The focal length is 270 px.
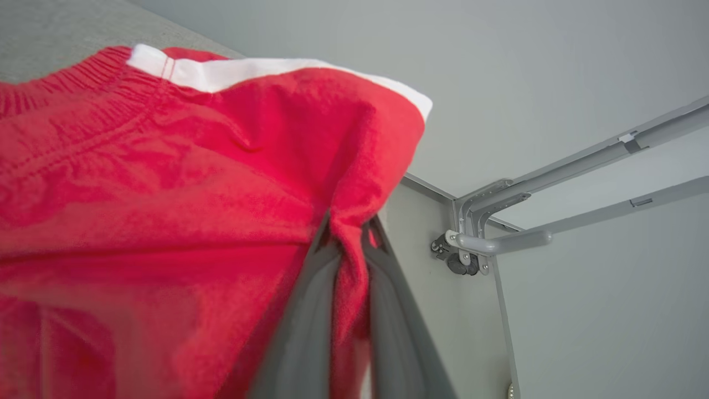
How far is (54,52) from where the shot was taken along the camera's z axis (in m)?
0.152

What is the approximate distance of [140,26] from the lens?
0.202 m

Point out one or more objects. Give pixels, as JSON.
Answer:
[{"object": "hinge", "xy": [482, 233]}, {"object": "garment", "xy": [165, 194]}]

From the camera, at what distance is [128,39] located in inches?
7.47

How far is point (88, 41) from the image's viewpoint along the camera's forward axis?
16.9 cm
